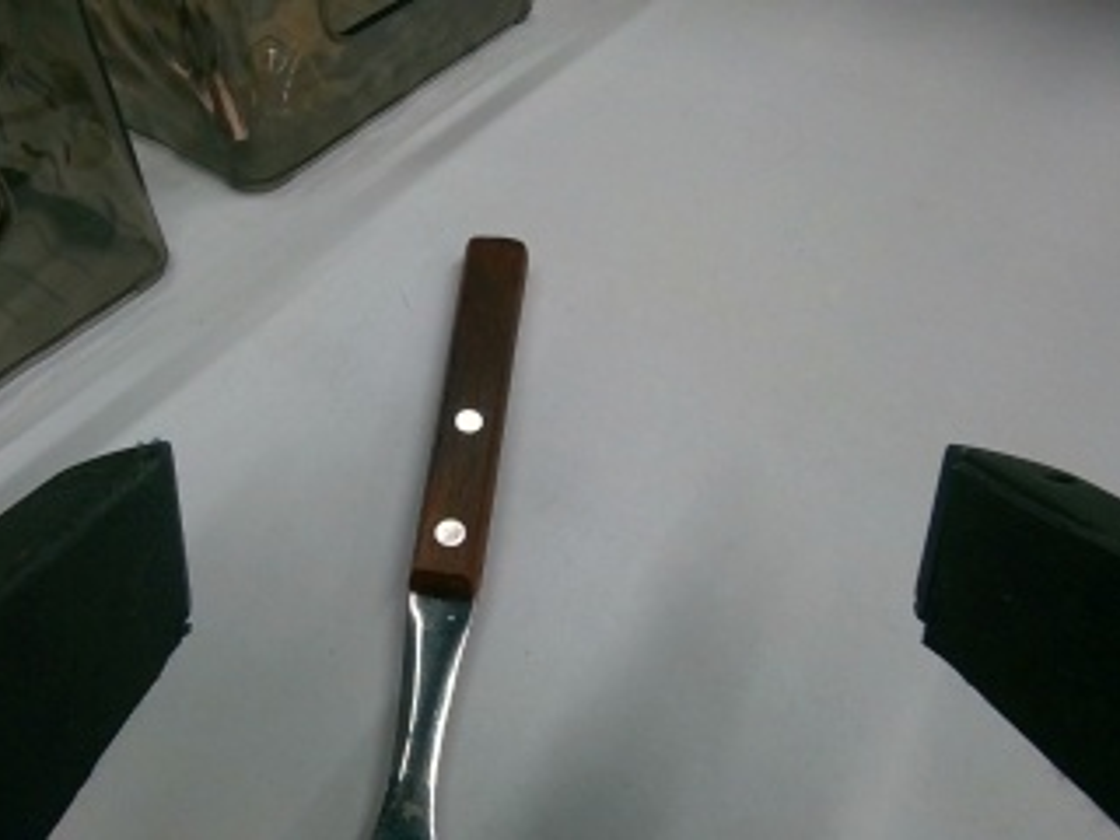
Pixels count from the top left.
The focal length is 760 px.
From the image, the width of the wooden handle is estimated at 0.5 inches.
